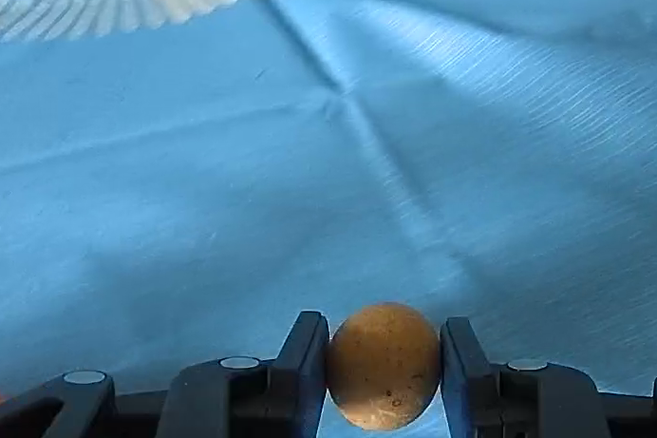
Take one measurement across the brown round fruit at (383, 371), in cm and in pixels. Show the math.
True size ≈ 2.4 cm
Edges: (383, 303), (383, 431)
Apparent size = 431 - 303 = 128 px
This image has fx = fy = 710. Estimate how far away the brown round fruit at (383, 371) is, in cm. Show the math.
Distance = focal length · true size / apparent size = 710 · 2.4 / 128 = 13.3 cm
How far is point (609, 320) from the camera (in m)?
0.19
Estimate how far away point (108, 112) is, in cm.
28.1
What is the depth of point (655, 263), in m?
0.21
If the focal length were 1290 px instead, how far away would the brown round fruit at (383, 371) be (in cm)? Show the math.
Distance = focal length · true size / apparent size = 1290 · 2.4 / 128 = 24.2 cm
